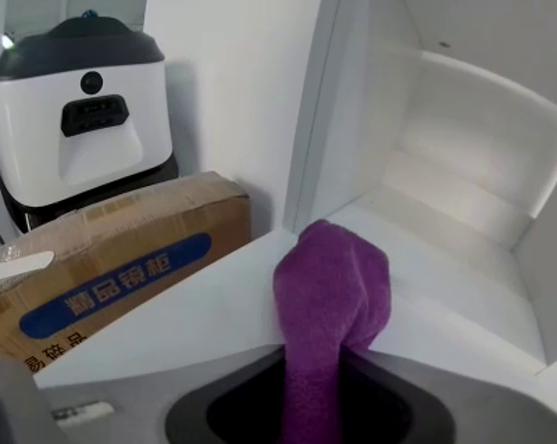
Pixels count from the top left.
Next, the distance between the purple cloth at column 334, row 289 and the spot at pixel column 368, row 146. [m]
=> Approximately 0.183 m
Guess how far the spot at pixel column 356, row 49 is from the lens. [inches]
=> Approximately 4.7 in
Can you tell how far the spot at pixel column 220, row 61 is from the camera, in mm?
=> Approximately 543 mm
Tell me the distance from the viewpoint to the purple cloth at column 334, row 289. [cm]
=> Approximately 9.9 cm
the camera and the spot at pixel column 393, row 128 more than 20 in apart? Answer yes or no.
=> No
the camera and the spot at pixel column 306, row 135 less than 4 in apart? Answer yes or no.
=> No
